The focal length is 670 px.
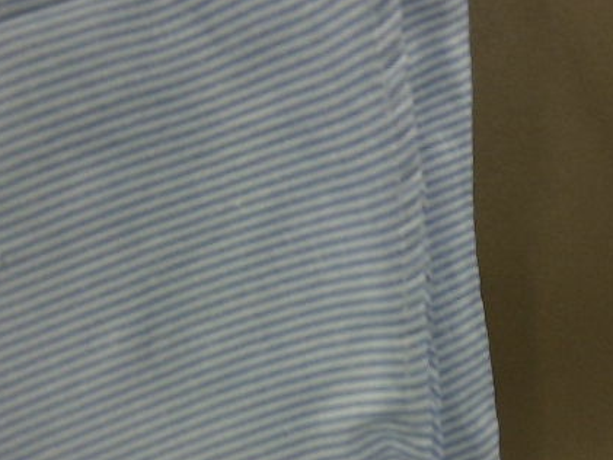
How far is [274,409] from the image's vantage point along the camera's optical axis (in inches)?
5.86

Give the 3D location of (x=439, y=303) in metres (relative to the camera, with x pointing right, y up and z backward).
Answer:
(0.029, -0.016, -0.147)

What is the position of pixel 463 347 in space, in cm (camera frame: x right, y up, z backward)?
(3.5, -2.6, -14.8)

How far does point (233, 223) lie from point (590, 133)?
8.2cm

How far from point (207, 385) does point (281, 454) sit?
22mm

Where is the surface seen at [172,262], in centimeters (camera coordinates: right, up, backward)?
(-2.9, -0.7, -14.8)

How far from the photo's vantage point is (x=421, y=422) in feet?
0.479

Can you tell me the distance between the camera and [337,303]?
0.147 metres

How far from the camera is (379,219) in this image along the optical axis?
14.4cm

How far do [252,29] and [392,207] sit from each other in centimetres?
4.7

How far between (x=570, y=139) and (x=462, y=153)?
0.084 feet

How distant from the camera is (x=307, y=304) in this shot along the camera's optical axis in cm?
14.8

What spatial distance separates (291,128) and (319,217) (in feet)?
0.065

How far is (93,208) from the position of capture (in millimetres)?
146

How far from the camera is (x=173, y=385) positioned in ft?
0.491

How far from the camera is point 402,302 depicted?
145 mm

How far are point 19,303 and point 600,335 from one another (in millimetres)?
129

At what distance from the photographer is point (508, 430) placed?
0.151 meters
